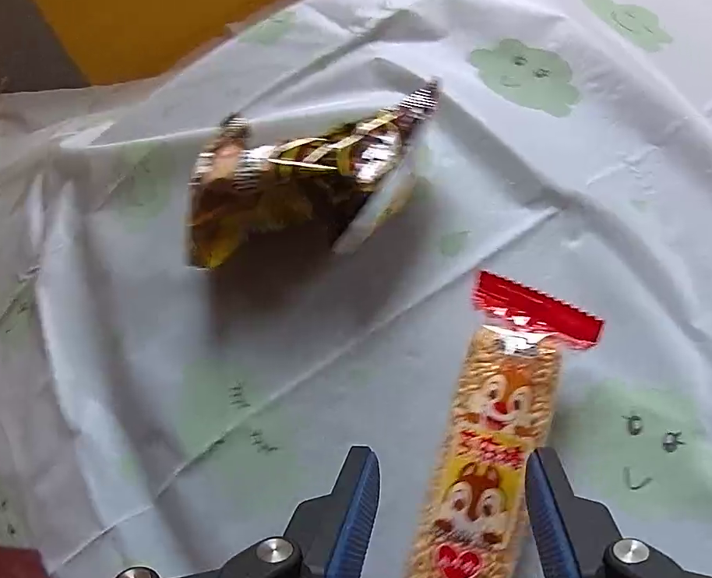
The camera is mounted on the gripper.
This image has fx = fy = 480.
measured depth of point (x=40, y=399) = 214 millimeters
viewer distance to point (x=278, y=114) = 243 millimeters
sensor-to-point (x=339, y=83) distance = 246 millimeters
